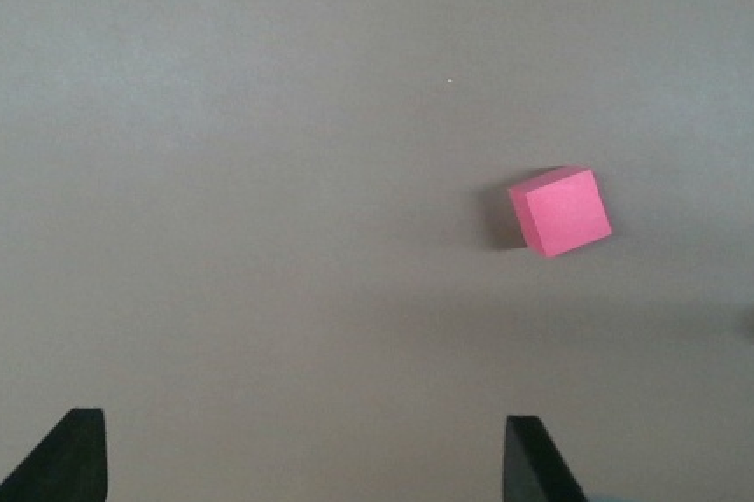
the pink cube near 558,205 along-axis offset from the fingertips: 40.7 centimetres
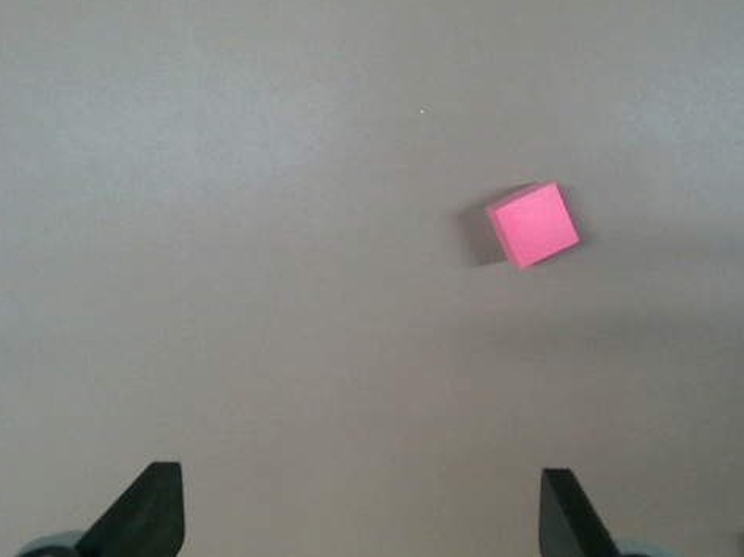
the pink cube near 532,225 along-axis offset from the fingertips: 39.3 centimetres
